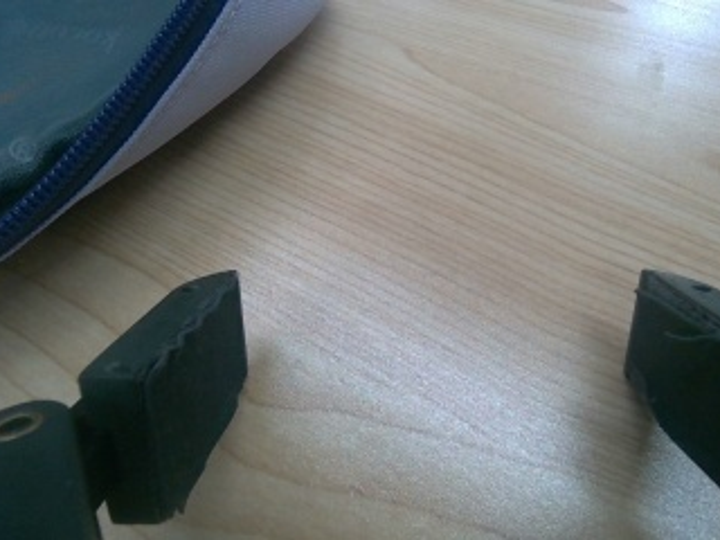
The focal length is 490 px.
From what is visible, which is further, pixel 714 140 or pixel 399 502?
pixel 714 140

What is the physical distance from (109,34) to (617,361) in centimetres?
16.1

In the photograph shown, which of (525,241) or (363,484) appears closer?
(363,484)

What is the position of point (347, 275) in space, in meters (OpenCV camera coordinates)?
(-0.003, 0.001, 0.113)

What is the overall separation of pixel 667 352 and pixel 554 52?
10.6cm

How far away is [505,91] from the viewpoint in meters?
0.14

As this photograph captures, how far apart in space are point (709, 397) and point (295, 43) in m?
0.14

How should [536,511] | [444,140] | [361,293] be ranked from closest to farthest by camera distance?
1. [536,511]
2. [361,293]
3. [444,140]

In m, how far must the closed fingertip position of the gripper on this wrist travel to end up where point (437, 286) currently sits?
0.003

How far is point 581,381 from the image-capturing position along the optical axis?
9.8 centimetres

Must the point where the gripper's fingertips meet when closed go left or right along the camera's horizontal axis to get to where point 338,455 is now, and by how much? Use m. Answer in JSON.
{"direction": "left", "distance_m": 0.020}

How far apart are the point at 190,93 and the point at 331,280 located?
0.174 feet

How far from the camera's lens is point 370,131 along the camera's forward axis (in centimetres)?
13.4

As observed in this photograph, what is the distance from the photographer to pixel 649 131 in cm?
12.8

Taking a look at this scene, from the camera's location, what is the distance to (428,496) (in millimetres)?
90

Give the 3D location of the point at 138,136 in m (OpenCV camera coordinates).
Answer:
(-0.045, -0.028, 0.104)

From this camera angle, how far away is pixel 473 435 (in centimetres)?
9.4

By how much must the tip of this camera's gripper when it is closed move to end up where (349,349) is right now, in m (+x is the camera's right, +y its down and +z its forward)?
(-0.018, 0.011, -0.007)

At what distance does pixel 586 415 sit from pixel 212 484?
74 mm

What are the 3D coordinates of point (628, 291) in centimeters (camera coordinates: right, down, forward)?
(6.1, 0.5, 10.6)

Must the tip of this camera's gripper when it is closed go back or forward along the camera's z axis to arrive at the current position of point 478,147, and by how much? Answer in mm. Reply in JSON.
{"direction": "forward", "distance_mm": 18}

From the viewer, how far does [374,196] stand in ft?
0.41

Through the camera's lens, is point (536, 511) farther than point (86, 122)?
No

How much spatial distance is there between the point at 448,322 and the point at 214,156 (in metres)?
0.08

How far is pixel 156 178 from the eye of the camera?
13.1 centimetres

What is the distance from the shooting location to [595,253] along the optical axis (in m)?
0.11

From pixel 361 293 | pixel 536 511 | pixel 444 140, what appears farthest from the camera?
pixel 444 140
